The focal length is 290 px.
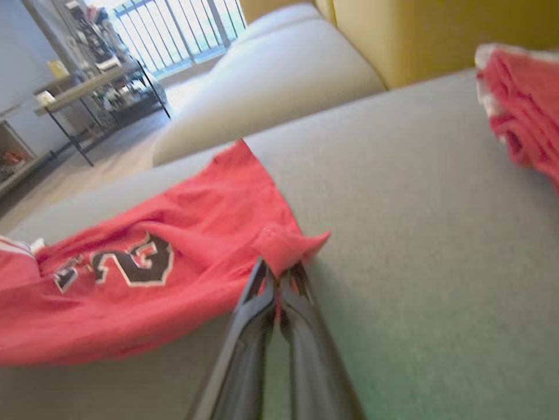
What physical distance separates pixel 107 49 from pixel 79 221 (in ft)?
8.612

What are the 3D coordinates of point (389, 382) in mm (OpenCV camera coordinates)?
(51, 79, 131)

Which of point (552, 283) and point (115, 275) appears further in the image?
point (115, 275)

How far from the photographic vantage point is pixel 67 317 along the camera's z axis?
18.8 centimetres

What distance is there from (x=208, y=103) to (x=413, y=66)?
0.476m

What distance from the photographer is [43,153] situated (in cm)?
213.3

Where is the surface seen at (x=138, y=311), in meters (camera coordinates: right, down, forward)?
(-0.085, 0.061, 0.169)

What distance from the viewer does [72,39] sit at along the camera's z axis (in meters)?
2.205

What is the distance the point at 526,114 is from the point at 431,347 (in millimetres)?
158

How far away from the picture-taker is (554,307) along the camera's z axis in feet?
0.429

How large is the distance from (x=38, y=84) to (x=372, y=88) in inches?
126.66

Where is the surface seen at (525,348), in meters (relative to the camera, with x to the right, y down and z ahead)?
(0.108, 0.061, 0.124)

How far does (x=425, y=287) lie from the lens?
158 millimetres

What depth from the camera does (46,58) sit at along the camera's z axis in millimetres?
2610

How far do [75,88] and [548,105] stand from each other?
226.3 centimetres

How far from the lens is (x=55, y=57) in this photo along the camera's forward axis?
104.17 inches

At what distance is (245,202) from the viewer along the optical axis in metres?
0.254

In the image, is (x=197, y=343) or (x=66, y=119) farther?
(x=66, y=119)

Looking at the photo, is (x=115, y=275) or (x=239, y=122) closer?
(x=115, y=275)

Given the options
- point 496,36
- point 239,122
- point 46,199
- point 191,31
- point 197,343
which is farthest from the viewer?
point 191,31

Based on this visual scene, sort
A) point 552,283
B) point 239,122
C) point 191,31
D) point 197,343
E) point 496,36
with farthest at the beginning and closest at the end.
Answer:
point 191,31
point 239,122
point 496,36
point 197,343
point 552,283

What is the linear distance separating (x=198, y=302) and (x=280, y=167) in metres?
0.181

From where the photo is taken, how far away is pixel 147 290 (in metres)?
0.201
